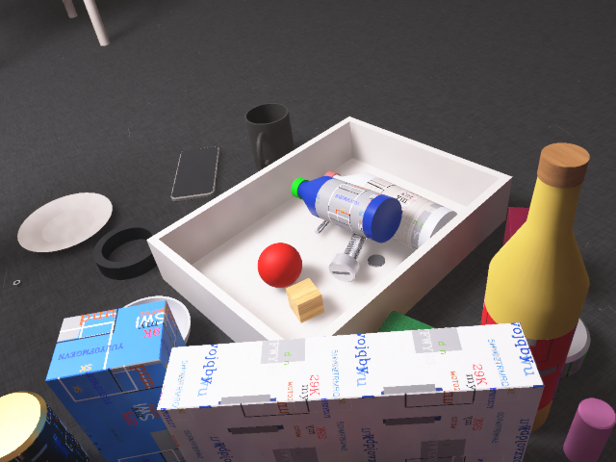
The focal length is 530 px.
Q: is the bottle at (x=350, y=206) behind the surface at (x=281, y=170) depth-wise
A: no
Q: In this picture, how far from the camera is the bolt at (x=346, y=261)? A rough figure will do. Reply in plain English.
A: The camera sees the bolt at (x=346, y=261) at a depth of 68 cm.
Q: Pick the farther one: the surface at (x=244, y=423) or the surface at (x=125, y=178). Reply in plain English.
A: Between the surface at (x=244, y=423) and the surface at (x=125, y=178), the object deeper in the scene is the surface at (x=125, y=178).
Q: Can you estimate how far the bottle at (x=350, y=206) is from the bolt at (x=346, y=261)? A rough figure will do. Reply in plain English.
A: The direct distance between the bolt at (x=346, y=261) and the bottle at (x=350, y=206) works out to 7 cm.
